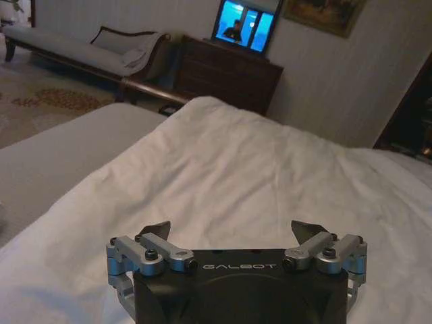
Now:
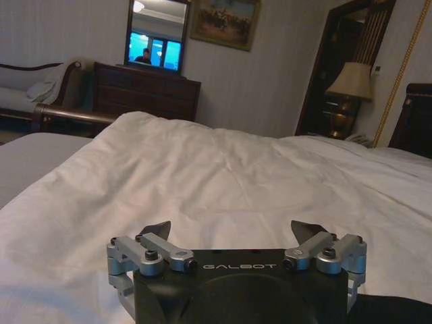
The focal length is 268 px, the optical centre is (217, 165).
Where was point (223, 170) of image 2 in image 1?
[268, 186]
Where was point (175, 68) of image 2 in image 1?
[261, 48]
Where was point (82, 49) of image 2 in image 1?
[175, 20]
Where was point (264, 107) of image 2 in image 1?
[349, 103]
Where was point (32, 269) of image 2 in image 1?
[57, 275]
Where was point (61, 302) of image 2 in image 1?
[71, 310]
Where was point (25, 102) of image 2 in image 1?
[119, 66]
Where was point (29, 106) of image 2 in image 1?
[122, 70]
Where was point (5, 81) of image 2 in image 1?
[108, 44]
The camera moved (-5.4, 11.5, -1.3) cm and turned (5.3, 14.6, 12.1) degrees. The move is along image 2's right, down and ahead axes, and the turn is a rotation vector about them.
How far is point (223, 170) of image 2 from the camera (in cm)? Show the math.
In image 1: (268, 186)
Lens distortion: small
With the camera's turn undone = (268, 186) rotated by (-5.3, -14.6, -12.1) degrees = (206, 207)
Shift in y = 207 − 170 = 37 px
Pixels from centre = 207 − 165 = 42 px
Depth = (focal length × move down − pixels from centre × move ahead) ÷ shift = (268 × 11.5 − 42 × (-1.3)) ÷ 37 = (3082 − (-54.6)) ÷ 37 = 3136.6 ÷ 37 = 84.8 cm
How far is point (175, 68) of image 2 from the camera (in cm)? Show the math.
In image 1: (261, 48)
Lens distortion: small
With the camera's turn undone = (261, 48) rotated by (-5.3, -14.6, -12.1) degrees = (170, 77)
Shift in y = 77 − 68 = 9 px, too small to triangulate
Depth ≈ 327.4 cm
